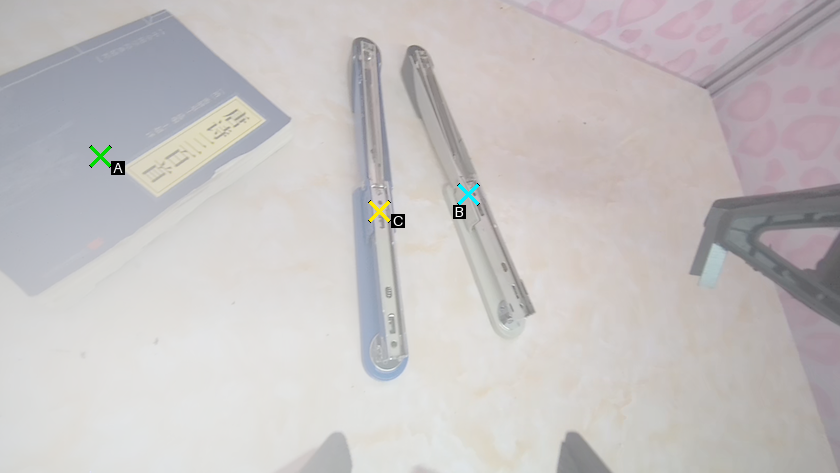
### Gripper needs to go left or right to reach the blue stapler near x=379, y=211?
Left.

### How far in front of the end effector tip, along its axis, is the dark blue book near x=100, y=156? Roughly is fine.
171 mm.

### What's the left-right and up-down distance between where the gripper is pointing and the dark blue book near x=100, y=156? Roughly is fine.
Left 226 mm, up 37 mm.

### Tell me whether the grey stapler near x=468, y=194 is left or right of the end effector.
Right.

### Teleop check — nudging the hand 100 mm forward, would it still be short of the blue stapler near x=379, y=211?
Yes.

